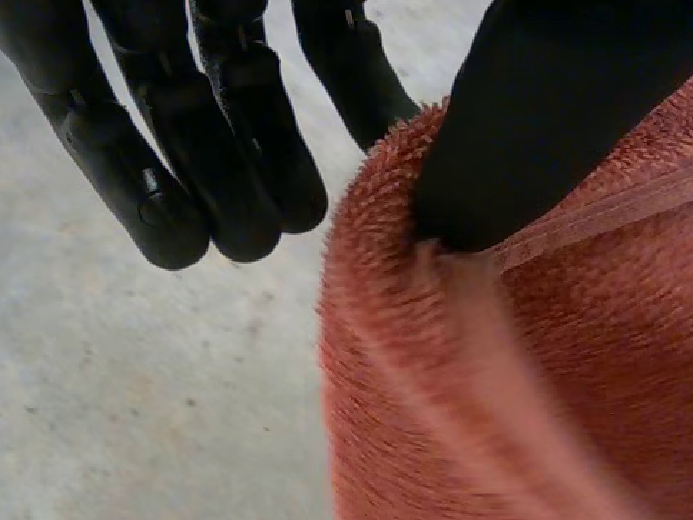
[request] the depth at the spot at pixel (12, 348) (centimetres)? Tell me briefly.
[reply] Approximately 64.8cm.
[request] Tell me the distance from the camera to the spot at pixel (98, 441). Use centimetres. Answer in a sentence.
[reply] It's roughly 58.1cm from the lens.
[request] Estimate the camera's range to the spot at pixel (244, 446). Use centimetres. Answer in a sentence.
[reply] I'd say 56.5cm.
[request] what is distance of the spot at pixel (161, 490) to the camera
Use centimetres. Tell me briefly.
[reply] Depth: 55.0cm.
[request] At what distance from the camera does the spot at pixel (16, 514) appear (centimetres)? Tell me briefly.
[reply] 55.0cm.
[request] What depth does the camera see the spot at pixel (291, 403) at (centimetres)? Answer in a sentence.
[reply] The camera is 58.3cm from the spot at pixel (291, 403).
